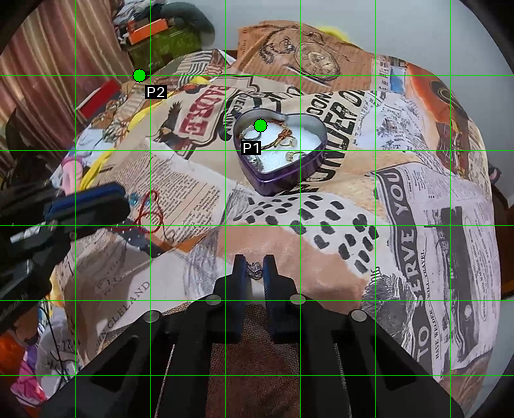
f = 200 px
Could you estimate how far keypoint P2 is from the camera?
Approximately 120cm.
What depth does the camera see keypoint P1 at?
Approximately 21cm.
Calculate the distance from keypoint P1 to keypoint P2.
Approximately 176cm.
